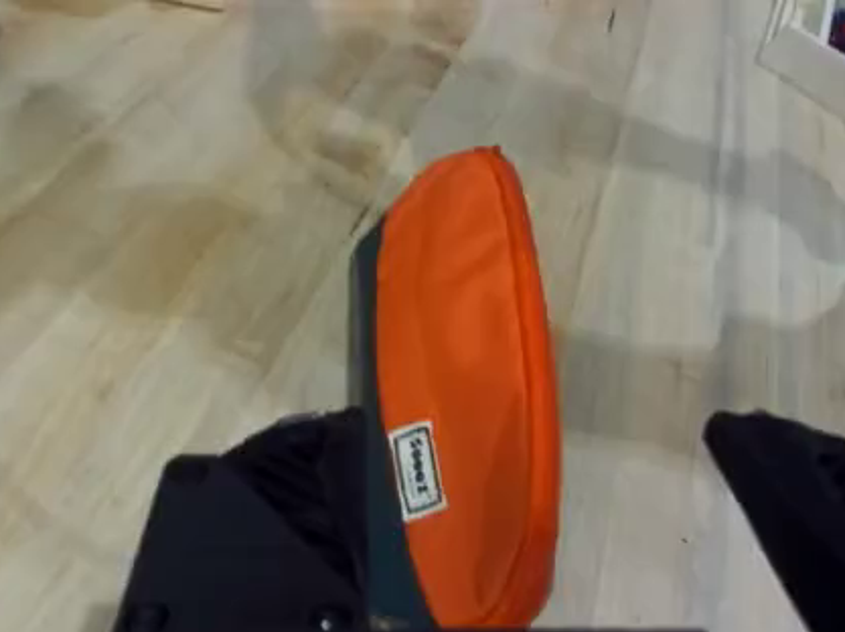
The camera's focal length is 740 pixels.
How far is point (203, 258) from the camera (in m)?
0.365
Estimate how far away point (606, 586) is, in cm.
34.7
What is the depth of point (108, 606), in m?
0.269
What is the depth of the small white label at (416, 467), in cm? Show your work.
True size ≈ 3.6 cm
Endpoints: (409, 425), (425, 515)
Apparent size = sqrt((425 - 409)^2 + (515 - 425)^2) = 91 px
Depth = focal length * true size / apparent size = 740 * 3.6 / 91 = 29.3 cm
